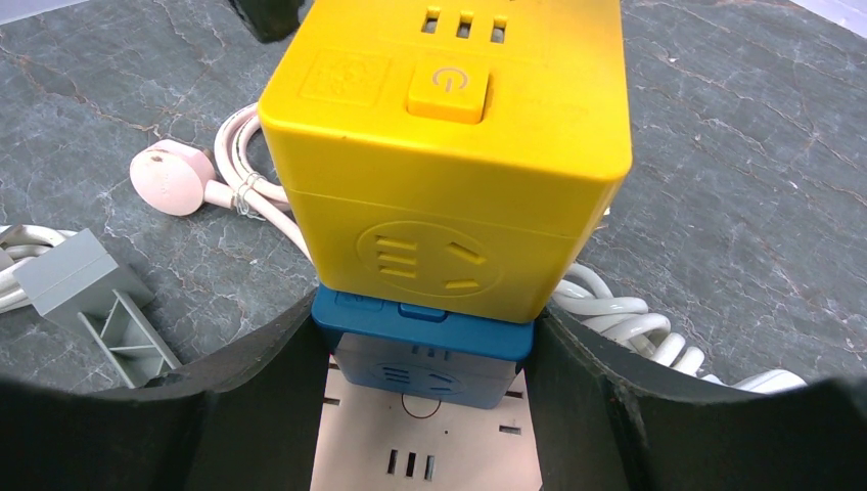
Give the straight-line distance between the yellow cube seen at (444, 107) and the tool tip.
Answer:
9.1 centimeters.
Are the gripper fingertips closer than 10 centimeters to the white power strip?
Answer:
Yes.
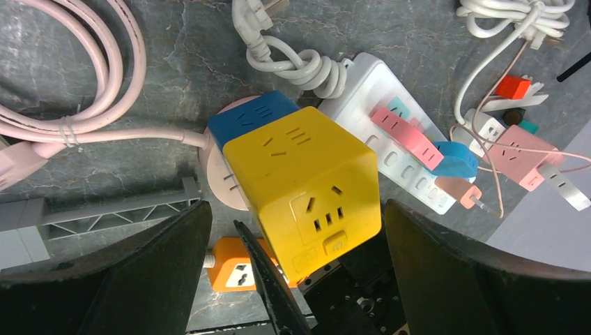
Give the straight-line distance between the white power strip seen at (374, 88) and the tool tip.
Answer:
16.1 centimeters.
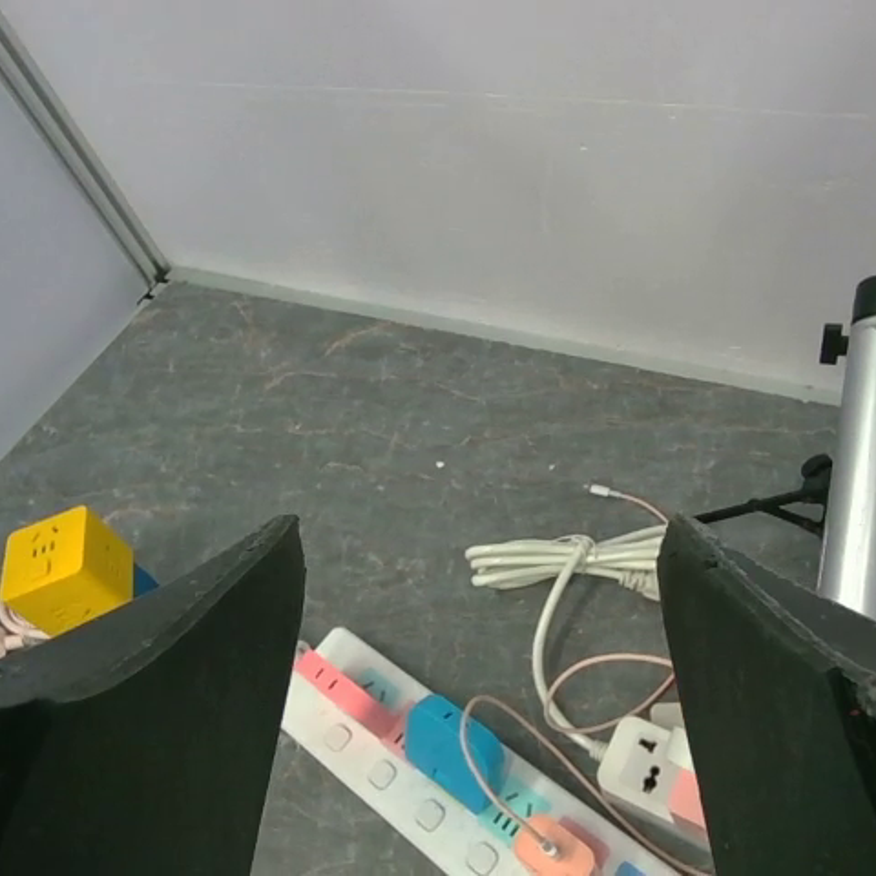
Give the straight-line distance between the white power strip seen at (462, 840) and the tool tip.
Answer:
38.8 centimeters.
